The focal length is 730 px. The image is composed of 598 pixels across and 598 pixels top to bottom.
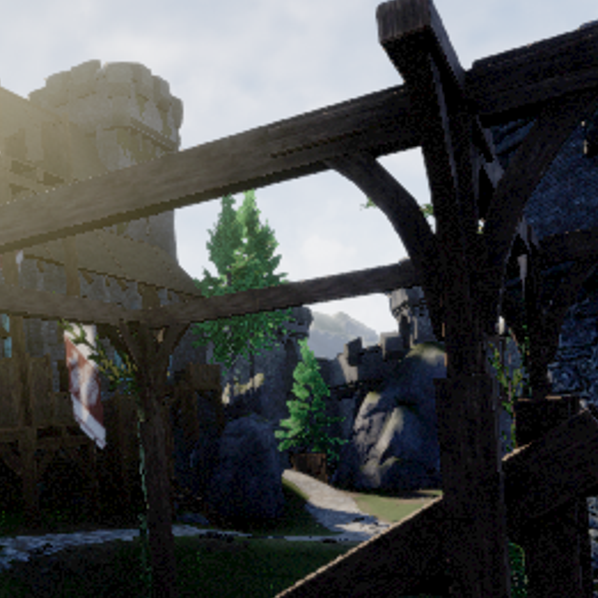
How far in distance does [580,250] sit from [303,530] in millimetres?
29393

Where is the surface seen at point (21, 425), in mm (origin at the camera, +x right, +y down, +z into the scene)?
(-8255, 3691, 20606)

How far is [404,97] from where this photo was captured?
515cm

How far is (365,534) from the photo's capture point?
33.8m

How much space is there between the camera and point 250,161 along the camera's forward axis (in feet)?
18.2

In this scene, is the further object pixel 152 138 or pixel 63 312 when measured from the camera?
pixel 152 138

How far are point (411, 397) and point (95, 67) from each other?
31.4 metres

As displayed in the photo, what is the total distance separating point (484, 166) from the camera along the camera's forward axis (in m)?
6.06

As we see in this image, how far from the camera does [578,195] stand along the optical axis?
13972 millimetres

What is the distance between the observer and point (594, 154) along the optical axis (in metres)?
13.6

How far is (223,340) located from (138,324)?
32.7m

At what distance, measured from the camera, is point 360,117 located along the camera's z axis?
5241 mm

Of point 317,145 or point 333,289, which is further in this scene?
point 333,289

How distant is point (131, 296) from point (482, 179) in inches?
1382

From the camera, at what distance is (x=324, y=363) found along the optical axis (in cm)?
7186

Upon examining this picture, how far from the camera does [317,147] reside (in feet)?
17.6

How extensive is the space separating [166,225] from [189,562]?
33.7 metres

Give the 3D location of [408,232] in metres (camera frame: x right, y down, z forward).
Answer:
(0.67, -0.38, 5.09)

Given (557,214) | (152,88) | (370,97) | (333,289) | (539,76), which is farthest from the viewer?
(152,88)

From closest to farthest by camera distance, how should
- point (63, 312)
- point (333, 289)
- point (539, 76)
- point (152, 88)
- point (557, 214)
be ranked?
point (539, 76) < point (63, 312) < point (333, 289) < point (557, 214) < point (152, 88)

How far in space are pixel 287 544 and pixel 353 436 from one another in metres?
31.2

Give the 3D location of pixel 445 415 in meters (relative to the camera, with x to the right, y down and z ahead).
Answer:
(0.91, 0.77, 4.80)

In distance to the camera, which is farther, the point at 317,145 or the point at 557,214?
the point at 557,214
